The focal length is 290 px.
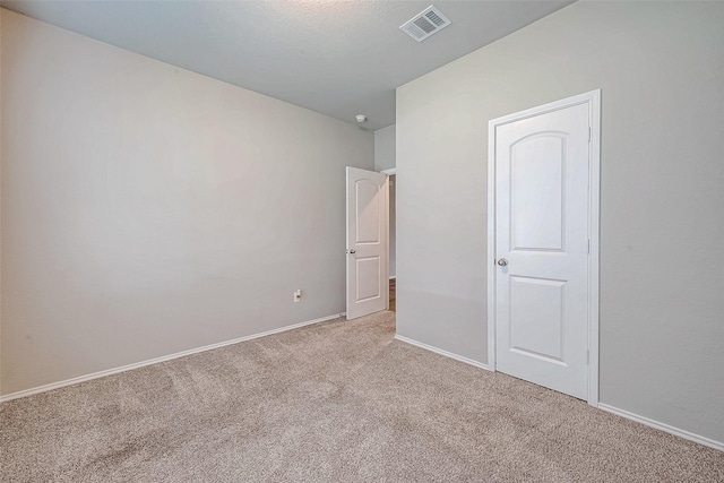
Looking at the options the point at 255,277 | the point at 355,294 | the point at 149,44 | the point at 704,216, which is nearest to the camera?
the point at 704,216

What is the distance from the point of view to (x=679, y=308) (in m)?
1.64

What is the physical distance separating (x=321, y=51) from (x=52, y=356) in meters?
3.17

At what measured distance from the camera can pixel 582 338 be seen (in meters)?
2.00

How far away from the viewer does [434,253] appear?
2.85 m

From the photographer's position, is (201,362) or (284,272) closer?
(201,362)

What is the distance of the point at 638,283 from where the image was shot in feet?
5.80

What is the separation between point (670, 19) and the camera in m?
1.65

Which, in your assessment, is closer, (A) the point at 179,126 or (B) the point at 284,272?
(A) the point at 179,126

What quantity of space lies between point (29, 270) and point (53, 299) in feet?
0.82

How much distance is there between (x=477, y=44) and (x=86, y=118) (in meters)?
3.18

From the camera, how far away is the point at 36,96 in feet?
6.97

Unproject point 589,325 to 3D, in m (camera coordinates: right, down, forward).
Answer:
(1.51, 0.56, 1.95)

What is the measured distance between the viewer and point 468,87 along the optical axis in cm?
255

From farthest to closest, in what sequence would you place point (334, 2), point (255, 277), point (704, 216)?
1. point (255, 277)
2. point (334, 2)
3. point (704, 216)

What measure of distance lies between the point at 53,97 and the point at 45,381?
2108 mm

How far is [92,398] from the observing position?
2.08 meters

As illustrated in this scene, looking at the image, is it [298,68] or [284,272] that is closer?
[298,68]

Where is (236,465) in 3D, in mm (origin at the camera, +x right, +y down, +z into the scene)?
(-622, 1115, 1464)

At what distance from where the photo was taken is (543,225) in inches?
85.4

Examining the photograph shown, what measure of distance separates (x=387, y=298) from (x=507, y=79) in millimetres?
3114

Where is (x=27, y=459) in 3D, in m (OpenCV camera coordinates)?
(-1.72, 1.12, 1.51)

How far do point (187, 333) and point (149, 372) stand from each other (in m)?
0.43
